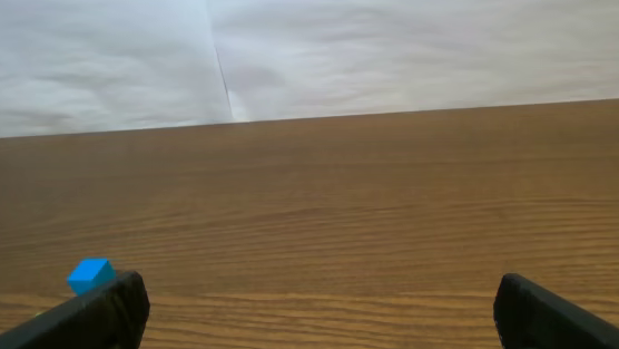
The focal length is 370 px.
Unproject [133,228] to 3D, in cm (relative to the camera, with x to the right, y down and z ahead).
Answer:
(-20.8, 6.3, 43.3)

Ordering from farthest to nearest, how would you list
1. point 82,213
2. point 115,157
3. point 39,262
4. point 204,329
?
point 115,157 → point 82,213 → point 39,262 → point 204,329

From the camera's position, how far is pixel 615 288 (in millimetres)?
281

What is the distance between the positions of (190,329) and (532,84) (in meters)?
0.599

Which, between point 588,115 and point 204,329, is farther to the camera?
point 588,115

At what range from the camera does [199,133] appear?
2.131 ft

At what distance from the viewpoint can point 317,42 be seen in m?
0.580

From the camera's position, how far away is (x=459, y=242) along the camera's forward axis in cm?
34.8

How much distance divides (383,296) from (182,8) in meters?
0.521

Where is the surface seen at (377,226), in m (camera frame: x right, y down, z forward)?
(0.072, 0.055, 0.382)

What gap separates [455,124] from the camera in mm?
563

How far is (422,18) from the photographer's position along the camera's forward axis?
0.542 metres

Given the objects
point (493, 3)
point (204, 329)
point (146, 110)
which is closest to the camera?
point (204, 329)

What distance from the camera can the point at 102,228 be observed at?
1.444ft

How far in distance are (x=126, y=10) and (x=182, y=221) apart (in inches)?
14.85

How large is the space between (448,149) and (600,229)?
20.3 centimetres

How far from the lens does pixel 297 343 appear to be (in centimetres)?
27.7

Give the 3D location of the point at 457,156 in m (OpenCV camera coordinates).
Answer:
(0.198, -0.024, 0.483)

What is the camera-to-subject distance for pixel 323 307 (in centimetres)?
30.4

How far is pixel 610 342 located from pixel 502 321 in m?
0.032

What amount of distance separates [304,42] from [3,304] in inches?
19.48

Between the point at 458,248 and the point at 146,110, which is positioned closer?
the point at 458,248
